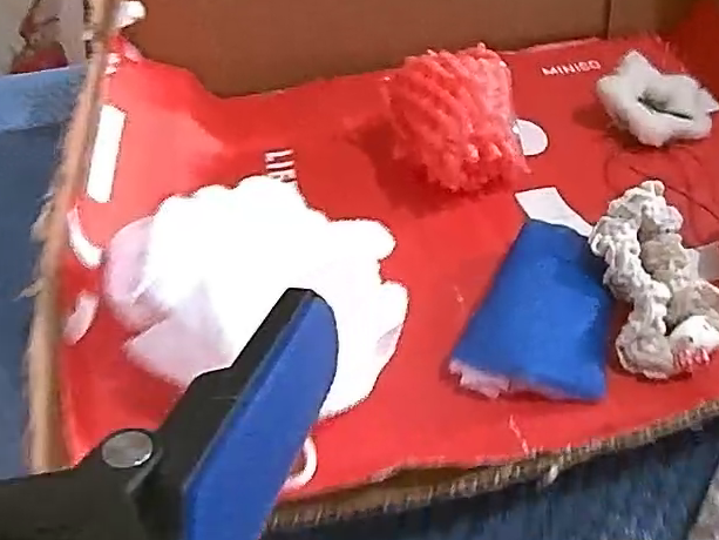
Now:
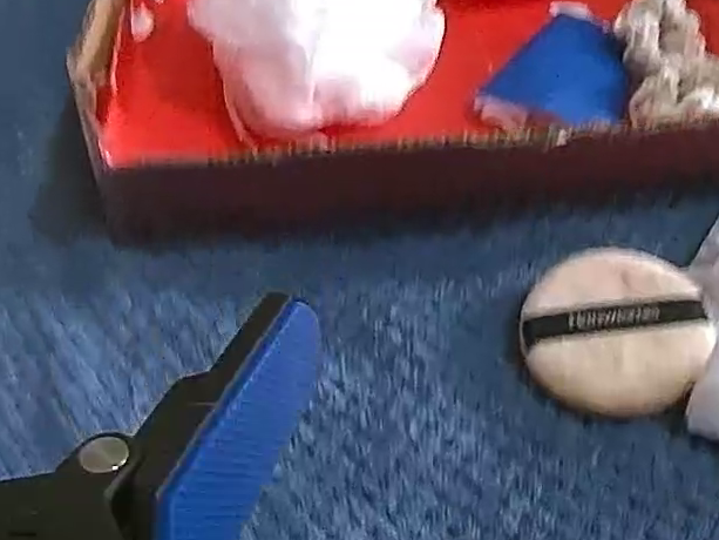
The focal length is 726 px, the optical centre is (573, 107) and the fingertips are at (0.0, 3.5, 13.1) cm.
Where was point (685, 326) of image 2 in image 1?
out of view
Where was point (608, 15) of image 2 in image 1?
[581, 209]
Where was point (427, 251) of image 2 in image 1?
out of view
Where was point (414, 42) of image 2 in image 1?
[379, 325]
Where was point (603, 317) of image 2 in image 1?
out of view
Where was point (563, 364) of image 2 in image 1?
out of view
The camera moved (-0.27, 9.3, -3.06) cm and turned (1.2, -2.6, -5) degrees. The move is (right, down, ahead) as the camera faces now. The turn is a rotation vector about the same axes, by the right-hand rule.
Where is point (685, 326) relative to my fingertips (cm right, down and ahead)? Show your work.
In image 1: out of view, so can't triangulate
Depth: about 19.5 cm
Right of the camera: about 3.1 cm
Down from the camera: about 6.1 cm
Offset = (right, down, depth) - fingertips = (3.1, 6.1, 19.5) - (0.0, 3.5, 13.1) = (3.1, 2.6, 6.4) cm
Is that point where the fingertips would close? no
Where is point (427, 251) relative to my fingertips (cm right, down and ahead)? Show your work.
In image 1: out of view, so can't triangulate
Depth: about 21.8 cm
Right of the camera: about -4.5 cm
Down from the camera: about 4.5 cm
Offset = (right, down, depth) - fingertips = (-4.5, 4.5, 21.8) - (0.0, 3.5, 13.1) = (-4.5, 1.0, 8.7) cm
Is that point where the fingertips would close? no
